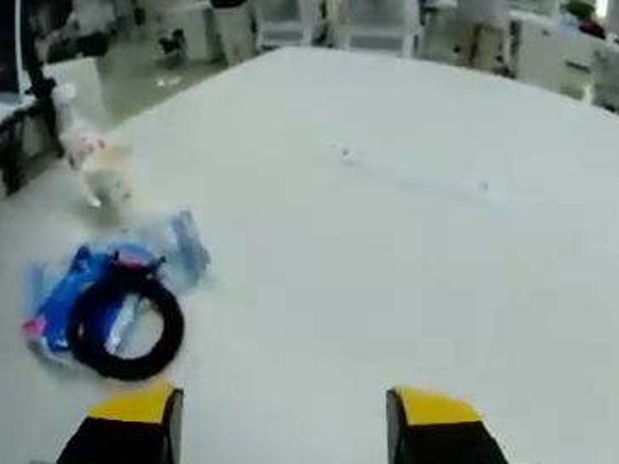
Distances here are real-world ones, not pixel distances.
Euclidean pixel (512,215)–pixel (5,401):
589 mm.
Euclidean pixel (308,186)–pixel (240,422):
299 mm.
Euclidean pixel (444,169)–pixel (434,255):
170 mm.
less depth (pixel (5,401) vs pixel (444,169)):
Pixel (5,401).
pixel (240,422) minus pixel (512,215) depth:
-154 mm.
